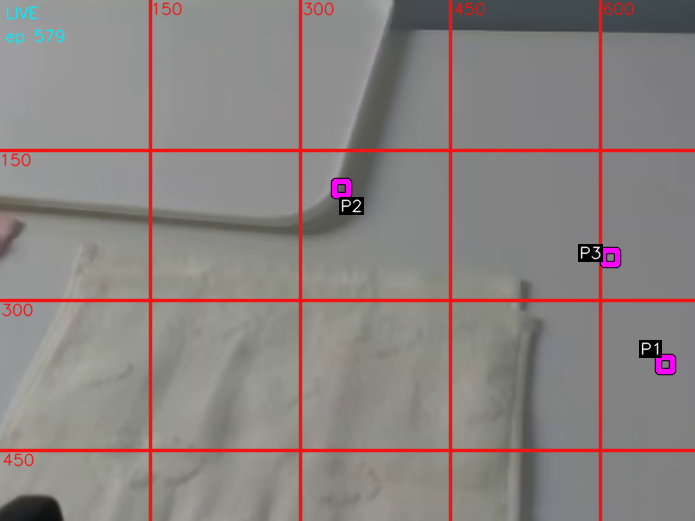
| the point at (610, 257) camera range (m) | 0.465 |
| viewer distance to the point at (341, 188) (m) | 0.521 |
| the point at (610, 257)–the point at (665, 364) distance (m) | 0.071 |
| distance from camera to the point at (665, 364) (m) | 0.416 |
